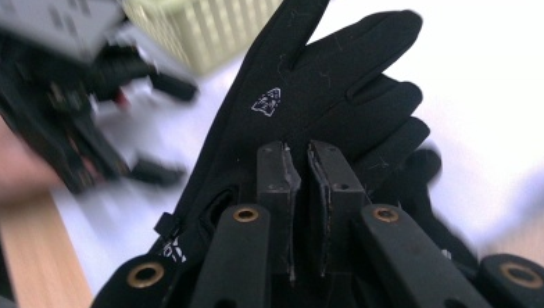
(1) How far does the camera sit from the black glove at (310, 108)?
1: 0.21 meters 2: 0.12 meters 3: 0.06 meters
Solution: 2
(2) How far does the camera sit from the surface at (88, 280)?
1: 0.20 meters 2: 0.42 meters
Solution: 1
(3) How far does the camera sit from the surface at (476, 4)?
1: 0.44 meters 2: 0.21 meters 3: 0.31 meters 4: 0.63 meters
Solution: 3
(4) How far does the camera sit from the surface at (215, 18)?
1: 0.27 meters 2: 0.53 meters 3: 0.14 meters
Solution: 1
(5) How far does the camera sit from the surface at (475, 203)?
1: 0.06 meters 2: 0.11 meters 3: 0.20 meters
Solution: 3
